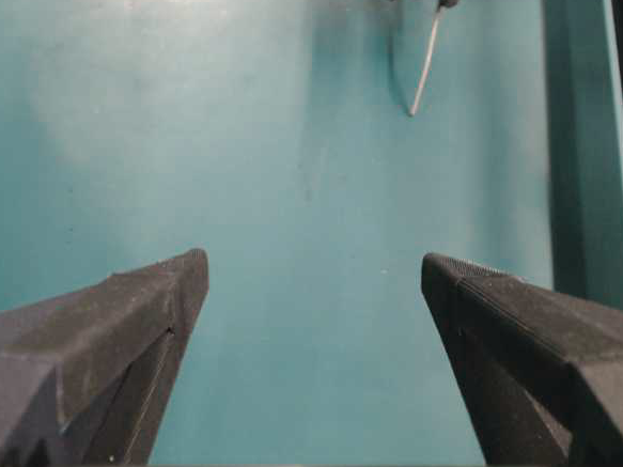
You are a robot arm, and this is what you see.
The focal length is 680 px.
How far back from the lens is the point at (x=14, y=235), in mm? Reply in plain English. The range from the camera to the point at (x=14, y=235) is 262mm.
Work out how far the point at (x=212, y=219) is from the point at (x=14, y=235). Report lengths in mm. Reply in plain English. The distance of the point at (x=212, y=219) from the point at (x=14, y=235) is about 77mm.
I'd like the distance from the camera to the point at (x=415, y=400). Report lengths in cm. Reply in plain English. From the lens, the point at (x=415, y=400) is about 24.6cm away.
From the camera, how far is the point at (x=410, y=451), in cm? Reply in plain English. The estimated depth of the point at (x=410, y=451) from the camera is 23.7cm.
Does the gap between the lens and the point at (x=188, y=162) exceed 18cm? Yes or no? yes
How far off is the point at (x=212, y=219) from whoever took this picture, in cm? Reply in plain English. The distance between the lens and the point at (x=212, y=219) is 27.2cm.
